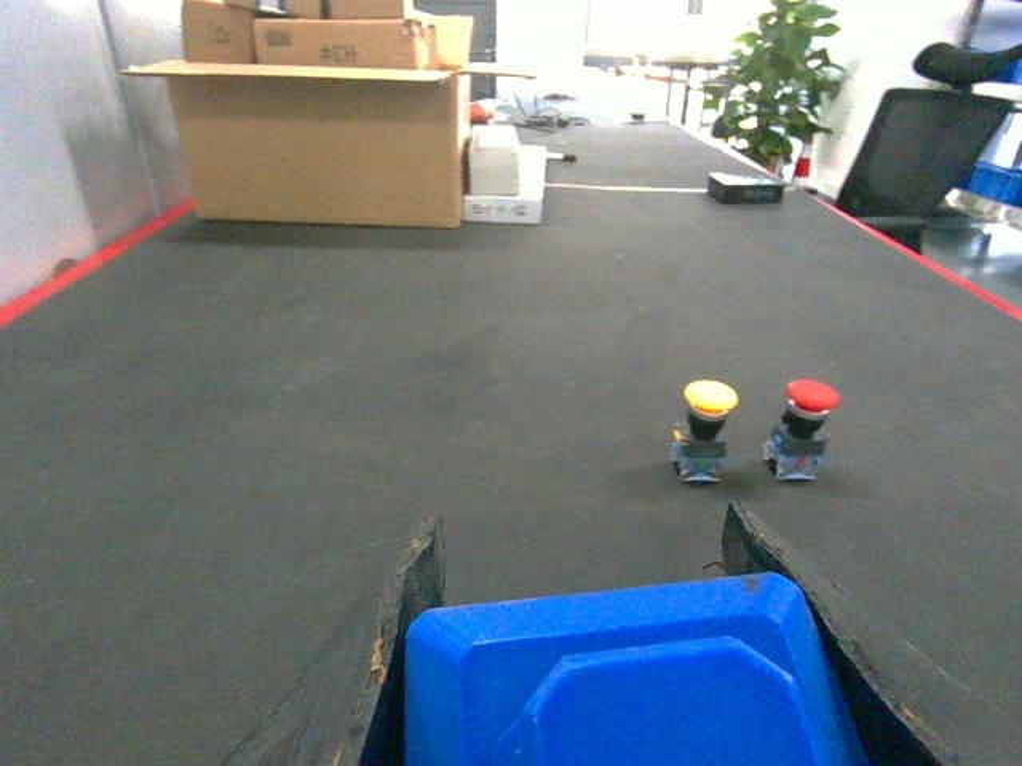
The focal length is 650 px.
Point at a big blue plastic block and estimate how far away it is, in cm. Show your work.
Pixel: (708, 701)
Opposite edges: (529, 701), (804, 701)
Size in pixels = 804 - 529 = 275 px
Real size ~ 2.7 cm
Depth = focal length * real size / size in pixels = 650 * 2.7 / 275 = 6.4 cm
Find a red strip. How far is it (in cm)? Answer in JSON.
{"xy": [23, 304], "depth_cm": 82.3}
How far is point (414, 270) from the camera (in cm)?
94.7
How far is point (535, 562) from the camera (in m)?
0.446
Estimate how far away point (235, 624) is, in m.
0.397
